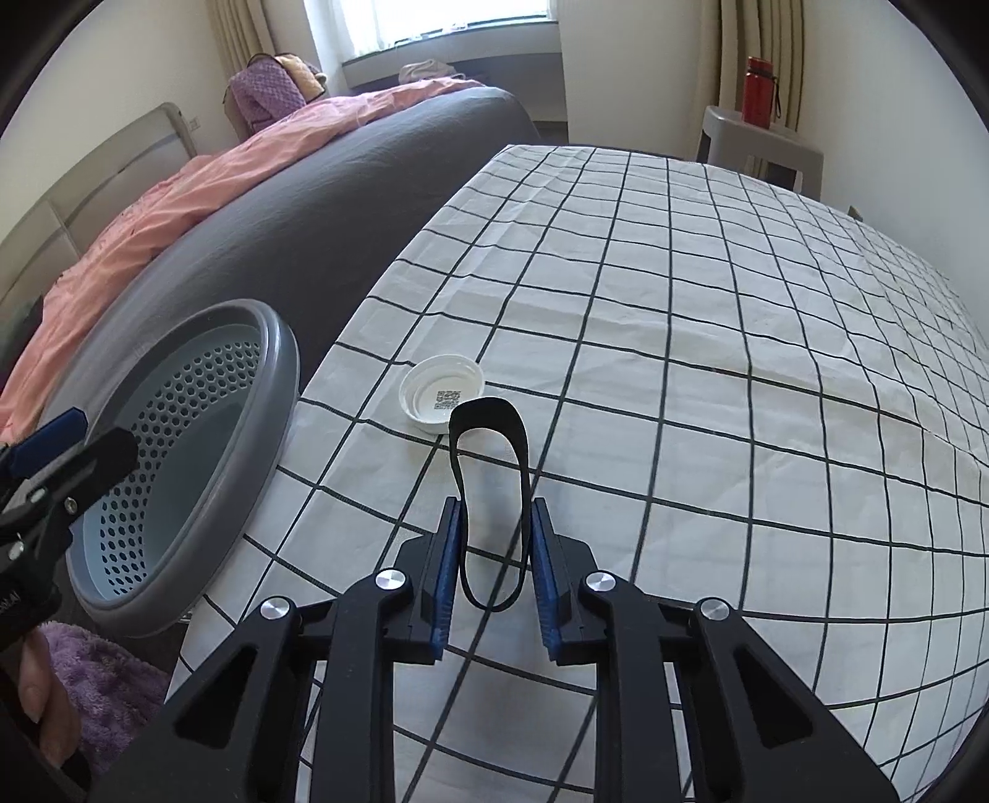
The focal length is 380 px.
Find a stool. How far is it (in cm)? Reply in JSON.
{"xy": [729, 140], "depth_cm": 53.3}
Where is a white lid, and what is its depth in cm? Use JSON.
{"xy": [444, 380], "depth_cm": 18.3}
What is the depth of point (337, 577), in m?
0.133
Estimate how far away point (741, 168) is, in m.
0.567
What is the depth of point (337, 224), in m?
0.453
